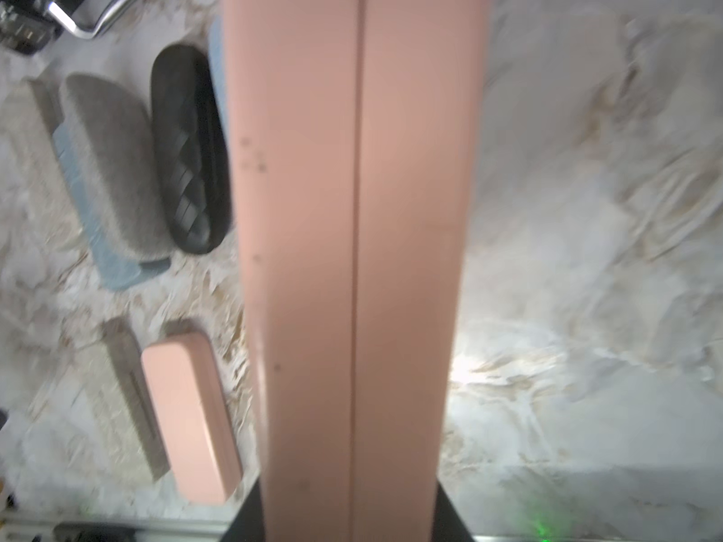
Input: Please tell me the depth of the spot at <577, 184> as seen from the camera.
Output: 0.194 m
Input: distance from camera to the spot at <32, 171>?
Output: 0.310 m
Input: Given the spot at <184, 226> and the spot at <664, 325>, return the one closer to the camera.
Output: the spot at <664, 325>
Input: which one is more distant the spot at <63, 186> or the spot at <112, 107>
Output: the spot at <63, 186>
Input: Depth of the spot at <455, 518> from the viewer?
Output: 0.064 m
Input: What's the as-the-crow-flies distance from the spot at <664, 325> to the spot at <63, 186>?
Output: 0.513 m
